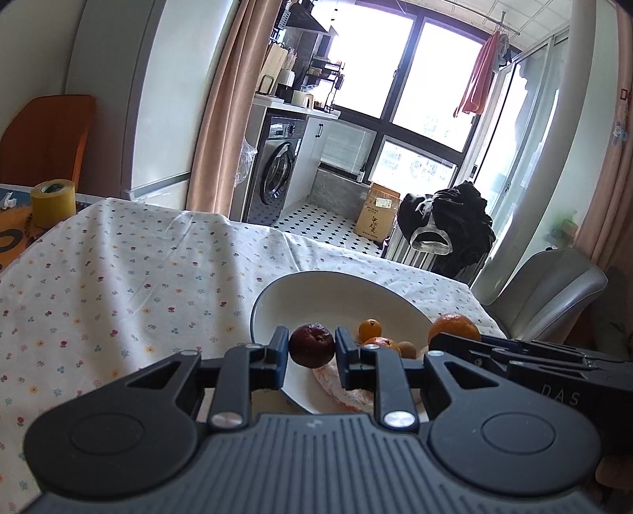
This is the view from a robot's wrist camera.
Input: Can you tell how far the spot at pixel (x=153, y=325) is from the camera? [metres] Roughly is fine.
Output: Its depth is about 0.24 m.
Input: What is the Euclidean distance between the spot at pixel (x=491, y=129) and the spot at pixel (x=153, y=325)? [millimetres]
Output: roughly 2347 mm
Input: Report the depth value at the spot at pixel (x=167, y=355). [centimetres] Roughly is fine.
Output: 22 cm or so.
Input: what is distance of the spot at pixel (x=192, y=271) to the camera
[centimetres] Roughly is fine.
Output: 33 cm from the camera.
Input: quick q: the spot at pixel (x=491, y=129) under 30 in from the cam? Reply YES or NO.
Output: NO
